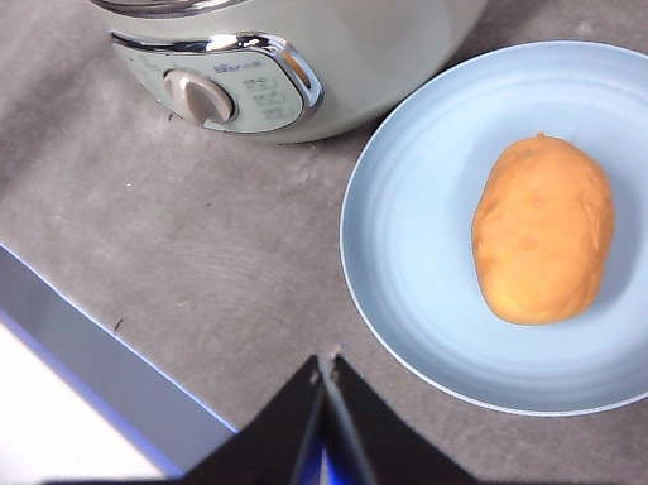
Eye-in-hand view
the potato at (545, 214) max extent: 3.4 inches
